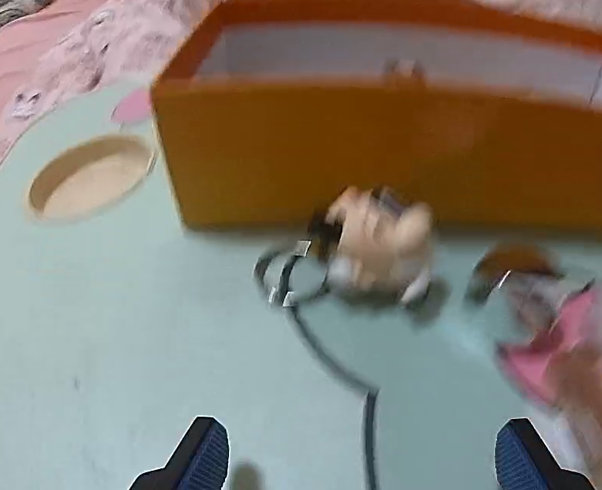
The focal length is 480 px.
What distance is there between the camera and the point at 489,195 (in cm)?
17.8

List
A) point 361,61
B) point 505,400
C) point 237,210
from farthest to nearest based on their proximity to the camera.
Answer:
point 361,61, point 237,210, point 505,400

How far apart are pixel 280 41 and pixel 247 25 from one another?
0.068 ft

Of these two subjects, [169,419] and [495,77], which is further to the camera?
[495,77]

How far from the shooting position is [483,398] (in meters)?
0.137

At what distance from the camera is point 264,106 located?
0.505 ft

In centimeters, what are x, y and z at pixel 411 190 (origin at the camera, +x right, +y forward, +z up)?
(4.1, 17.6, 2.1)

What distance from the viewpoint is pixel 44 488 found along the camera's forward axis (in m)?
0.122

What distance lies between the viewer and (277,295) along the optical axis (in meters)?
0.173

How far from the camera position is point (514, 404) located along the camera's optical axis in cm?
13.4

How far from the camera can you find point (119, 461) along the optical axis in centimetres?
12.9

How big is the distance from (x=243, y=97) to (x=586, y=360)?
13.9 cm

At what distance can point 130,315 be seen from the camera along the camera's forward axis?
0.170 meters

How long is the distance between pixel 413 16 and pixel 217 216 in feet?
0.529

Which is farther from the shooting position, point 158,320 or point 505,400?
point 158,320

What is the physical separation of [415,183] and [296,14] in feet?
0.445

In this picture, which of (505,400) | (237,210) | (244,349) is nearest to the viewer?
(505,400)

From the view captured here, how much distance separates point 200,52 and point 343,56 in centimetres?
8.6

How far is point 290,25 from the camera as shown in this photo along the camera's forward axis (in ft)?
0.810

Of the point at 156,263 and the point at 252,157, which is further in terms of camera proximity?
the point at 156,263

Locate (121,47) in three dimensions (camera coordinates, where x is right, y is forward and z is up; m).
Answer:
(-0.252, 0.585, 0.276)

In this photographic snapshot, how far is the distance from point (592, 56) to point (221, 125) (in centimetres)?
23.7

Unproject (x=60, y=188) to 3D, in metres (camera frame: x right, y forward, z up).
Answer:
(-0.140, 0.251, 0.036)
